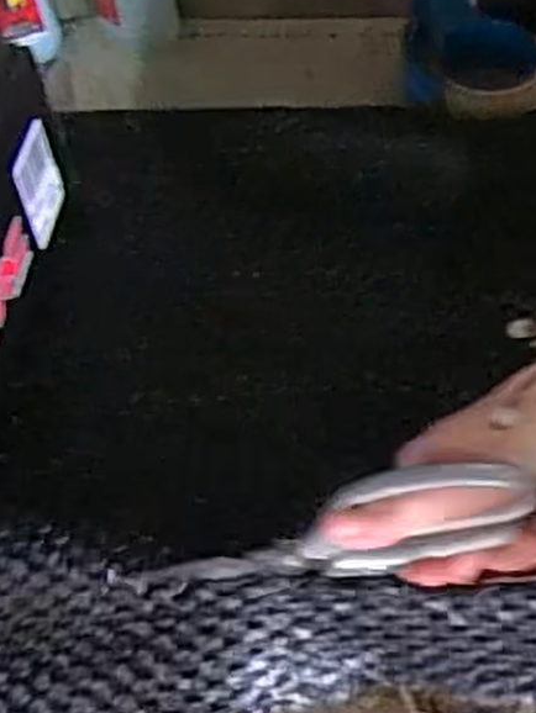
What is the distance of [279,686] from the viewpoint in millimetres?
449

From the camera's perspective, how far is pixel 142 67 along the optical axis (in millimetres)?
788

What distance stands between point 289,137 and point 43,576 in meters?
0.357

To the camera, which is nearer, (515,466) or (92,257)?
(515,466)

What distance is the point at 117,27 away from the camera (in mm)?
778

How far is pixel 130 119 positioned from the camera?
71.4 centimetres

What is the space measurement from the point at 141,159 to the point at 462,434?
15.73 inches

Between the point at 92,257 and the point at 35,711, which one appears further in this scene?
the point at 92,257

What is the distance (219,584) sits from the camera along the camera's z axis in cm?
43.7

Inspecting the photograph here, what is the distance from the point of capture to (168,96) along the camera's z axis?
0.785m

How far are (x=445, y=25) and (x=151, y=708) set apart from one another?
508 millimetres

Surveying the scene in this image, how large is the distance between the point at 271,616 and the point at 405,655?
65 millimetres

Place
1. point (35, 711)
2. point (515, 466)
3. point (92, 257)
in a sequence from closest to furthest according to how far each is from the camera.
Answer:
point (515, 466) < point (35, 711) < point (92, 257)

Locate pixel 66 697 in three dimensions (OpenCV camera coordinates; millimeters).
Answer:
(-91, 154, 462)

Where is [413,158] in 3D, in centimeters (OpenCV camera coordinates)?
(10.5, -14.4, 65.8)

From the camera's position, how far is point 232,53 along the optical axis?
808 millimetres

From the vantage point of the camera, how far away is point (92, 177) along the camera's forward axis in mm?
677

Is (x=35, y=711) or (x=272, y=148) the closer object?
(x=35, y=711)

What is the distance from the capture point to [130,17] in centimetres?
77.1

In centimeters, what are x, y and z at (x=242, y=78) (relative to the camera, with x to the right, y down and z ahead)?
(-2.3, -24.2, 78.9)

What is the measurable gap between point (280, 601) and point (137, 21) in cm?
53.5

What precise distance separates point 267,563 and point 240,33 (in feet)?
1.794

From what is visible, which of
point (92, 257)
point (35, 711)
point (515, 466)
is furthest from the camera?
point (92, 257)
